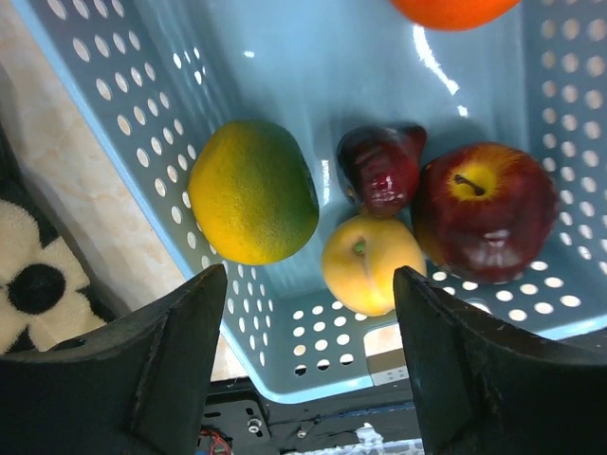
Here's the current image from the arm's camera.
Question: Estimate how far from the lens the yellow-green toy fruit near <251, 190> is. (Unit: meters) Tell me briefly.
Answer: It's about 0.164 m away.

Question: What depth would a depth sensor at the camera report for the glossy red toy apple near <486, 210>? (Unit: meters) Tell me briefly.
Answer: The depth is 0.183 m.

Question: Distance of the small yellow toy fruit near <372, 263> from the lens? (Unit: meters) Tell me briefly.
Answer: That's 0.208 m.

Question: Assess if the point at <72, 154> is at a larger distance from the camera than the dark maroon toy fruit near <381, 166>. (yes/no)
Answer: yes

Question: Along the viewing direction, how far away is the point at <69, 39>? (Unit: meters) Tell me briefly.
Answer: It's roughly 0.134 m from the lens.

Question: Need depth of the point at <563, 301> from the camera. (Unit: meters) Tell me briefly.
Answer: It's roughly 0.208 m from the lens.

Question: I wonder if the point at <432, 149> is further away from the camera than the point at <393, 37>. (yes/no)
Answer: yes

Question: Pick the nearer of the point at <103, 204> and the point at <270, 53>. Tell me briefly.
Answer: The point at <270, 53> sits closer.

